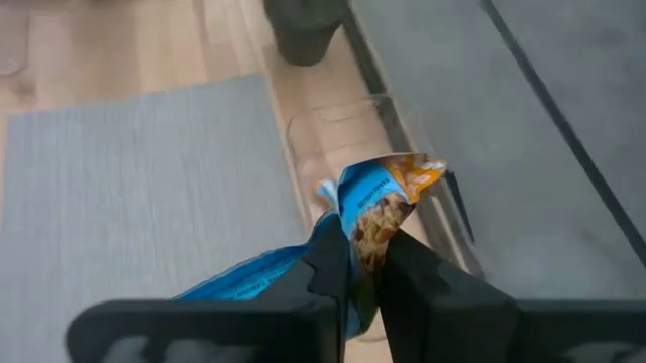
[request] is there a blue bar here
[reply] yes
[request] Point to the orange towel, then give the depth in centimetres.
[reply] The camera can't see the orange towel from here.
